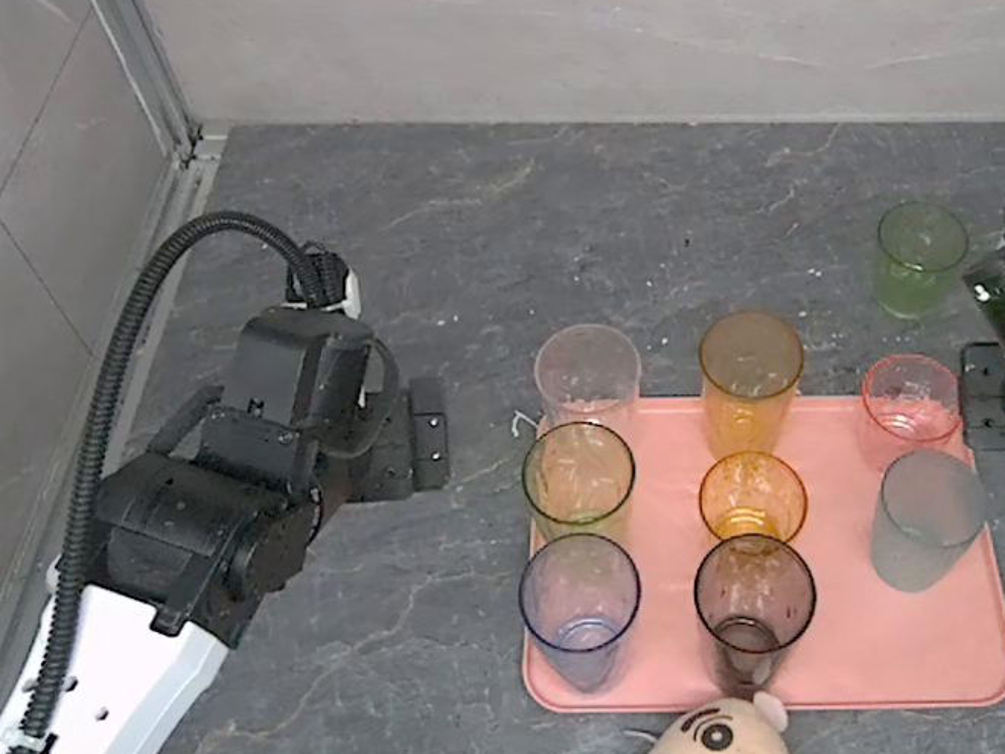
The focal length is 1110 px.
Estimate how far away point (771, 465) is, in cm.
87.7
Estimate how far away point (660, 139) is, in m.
1.232
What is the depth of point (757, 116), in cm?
126.7
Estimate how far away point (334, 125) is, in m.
1.247
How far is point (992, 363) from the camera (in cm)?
69.9
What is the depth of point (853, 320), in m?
1.077
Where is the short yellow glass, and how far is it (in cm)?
(745, 491), 91.0 cm
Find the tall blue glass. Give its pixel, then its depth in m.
(583, 614), 0.857 m
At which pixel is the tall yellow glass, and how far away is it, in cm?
(748, 392), 85.4 cm
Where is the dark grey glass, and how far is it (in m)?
(749, 616), 0.866 m
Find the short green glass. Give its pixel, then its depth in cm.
(912, 274), 101.5 cm
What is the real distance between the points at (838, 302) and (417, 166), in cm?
47.2
